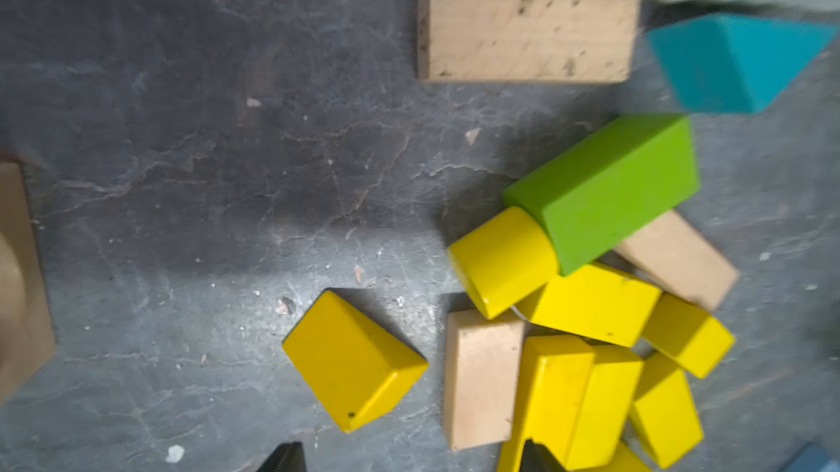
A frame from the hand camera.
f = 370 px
- What's the gripper-frame vertical offset between the gripper's line and the yellow block near (505, 259)?
- up: 2.8 cm
- What's the gripper-frame vertical offset between the gripper's line and the green block near (623, 176)?
- up: 5.4 cm
- What's the distance from the claw tips to the yellow brick near (686, 333)?
- ~15.2 cm
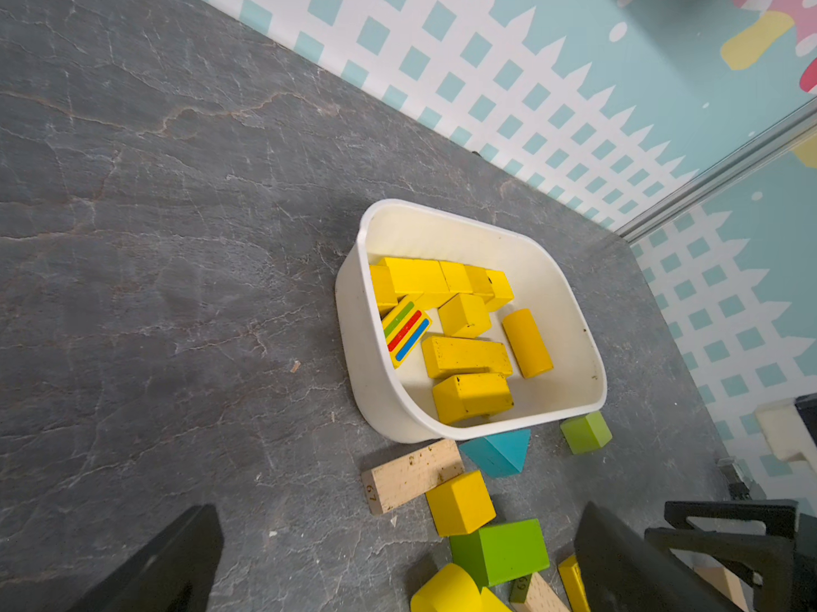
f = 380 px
- What's the gripper-frame vertical offset between the gripper's line and the matte green brick near (499, 553)?
- down: 14.1 cm
- What's the gripper-frame vertical offset between the gripper's line and the white tub near (406, 229)?
- up: 1.1 cm
- What's the distance from the claw tips to the bare tan plank near (414, 474)?
- ~15.5 cm
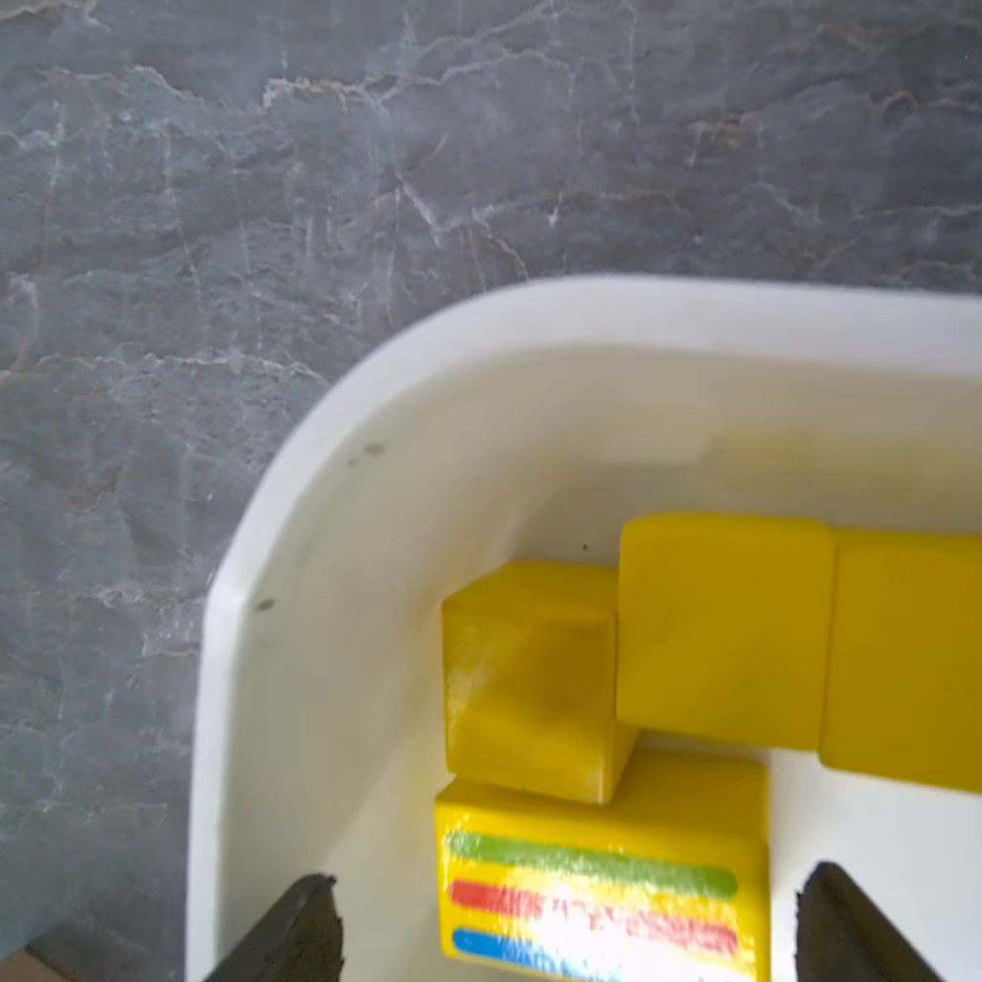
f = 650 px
- What's the gripper-frame vertical offset between the gripper's line and the small yellow block near (962, 614)?
- up: 4.3 cm
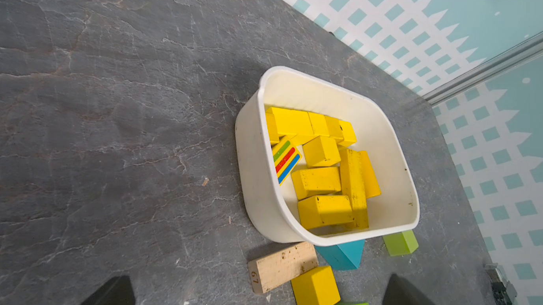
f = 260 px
- What's the gripper-frame vertical offset between the gripper's line and the white bin near (290, 88)?
- up: 0.6 cm
